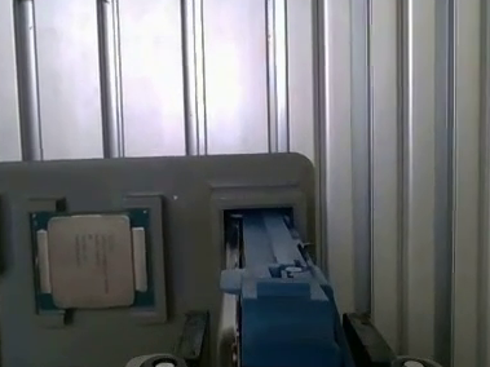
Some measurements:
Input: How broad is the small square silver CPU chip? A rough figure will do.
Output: That'd be about 0.04 metres.
